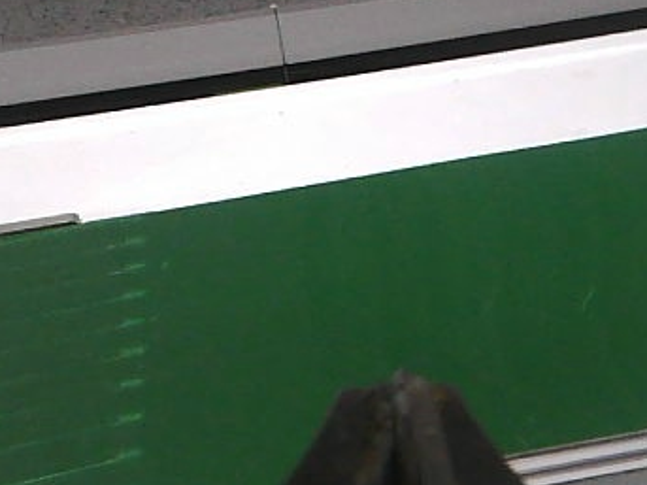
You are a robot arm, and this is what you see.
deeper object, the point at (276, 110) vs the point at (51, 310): the point at (276, 110)
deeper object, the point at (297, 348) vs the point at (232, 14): the point at (232, 14)
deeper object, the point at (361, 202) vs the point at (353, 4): the point at (353, 4)
